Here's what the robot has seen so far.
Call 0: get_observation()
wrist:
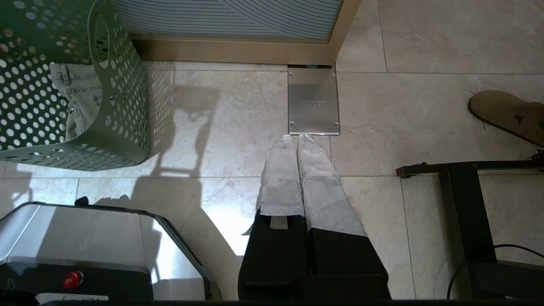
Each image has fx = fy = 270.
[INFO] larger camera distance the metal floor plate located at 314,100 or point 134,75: the metal floor plate located at 314,100
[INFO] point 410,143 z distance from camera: 76 cm
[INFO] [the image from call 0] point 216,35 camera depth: 73 cm
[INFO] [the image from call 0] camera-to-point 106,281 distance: 42 cm
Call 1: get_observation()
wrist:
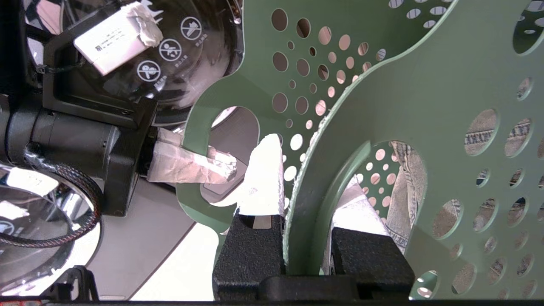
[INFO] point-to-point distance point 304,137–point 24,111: 22 cm
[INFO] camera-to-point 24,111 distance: 18 cm
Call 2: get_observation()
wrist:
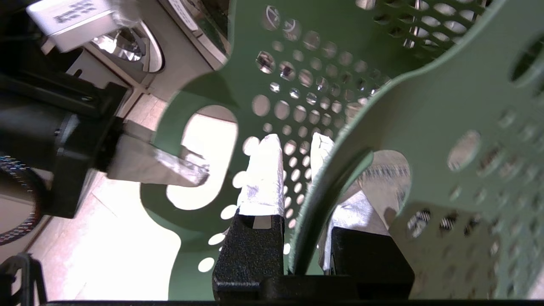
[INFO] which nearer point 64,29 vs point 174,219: point 64,29
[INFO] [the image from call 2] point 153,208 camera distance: 24 cm
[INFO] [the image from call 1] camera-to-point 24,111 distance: 18 cm
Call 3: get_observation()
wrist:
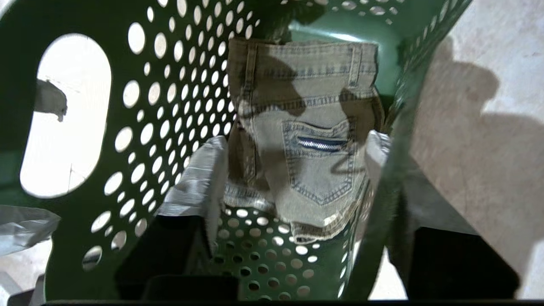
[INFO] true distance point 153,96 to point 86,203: 8 cm
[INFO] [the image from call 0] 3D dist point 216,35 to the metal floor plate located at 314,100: 32 cm
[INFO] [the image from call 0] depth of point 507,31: 85 cm
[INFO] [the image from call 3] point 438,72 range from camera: 34 cm
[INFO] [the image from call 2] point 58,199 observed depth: 17 cm
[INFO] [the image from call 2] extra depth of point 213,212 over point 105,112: 9 cm
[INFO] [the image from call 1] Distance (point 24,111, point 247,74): 16 cm
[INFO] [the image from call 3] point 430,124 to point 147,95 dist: 35 cm
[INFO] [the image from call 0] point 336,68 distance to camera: 82 cm
